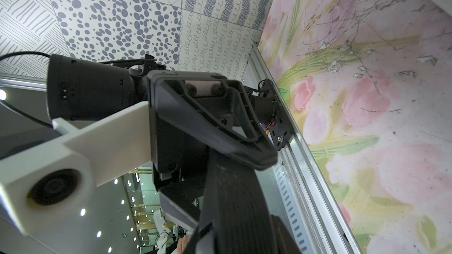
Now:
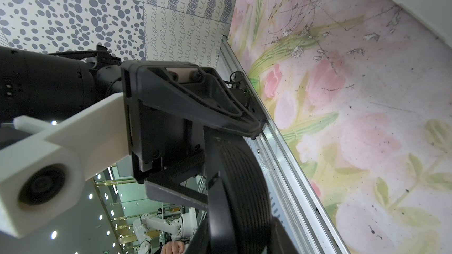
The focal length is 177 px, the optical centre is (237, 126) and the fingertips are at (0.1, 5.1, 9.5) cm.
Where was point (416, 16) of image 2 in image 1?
out of view
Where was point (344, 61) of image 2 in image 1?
[390, 82]
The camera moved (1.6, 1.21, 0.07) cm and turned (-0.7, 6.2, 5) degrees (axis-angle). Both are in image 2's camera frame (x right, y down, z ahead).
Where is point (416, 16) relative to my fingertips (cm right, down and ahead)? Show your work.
Same point in image 1: out of view, so can't triangulate
Estimated depth ≈ 15.4 cm
Right of the camera ≈ 15.6 cm
Down from the camera ≈ -9.0 cm
From the fingertips = (right, down, depth) − fingertips = (15.6, -9.0, 15.4) − (0.1, 5.1, 9.5) = (15.5, -14.1, 5.9) cm
Is that point where the fingertips would close? no
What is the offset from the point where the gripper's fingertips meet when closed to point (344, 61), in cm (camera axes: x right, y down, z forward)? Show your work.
Same point in image 1: (390, 82)
Lens distortion: small
Without the rotation = (390, 82) rotated by (0.7, -6.2, -5) degrees = (356, 72)
Parallax in x = 356 − 344 = 12 px
Pixels from centre = 356 − 237 = 119 px
Depth = (focal length × move right − pixels from centre × move ahead) ÷ parallax = (177 × 1.6 − 119 × 0.07) ÷ 12 = (283.2 − 8.33) ÷ 12 = 274.87 ÷ 12 = 22.9 cm
Right of the camera ≈ 13.8 cm
Down from the camera ≈ -7.9 cm
From the fingertips = (right, down, depth) − fingertips = (13.8, -7.9, 22.9) − (0.1, 5.1, 9.5) = (13.7, -13.0, 13.4) cm
Is that point where the fingertips would close? no
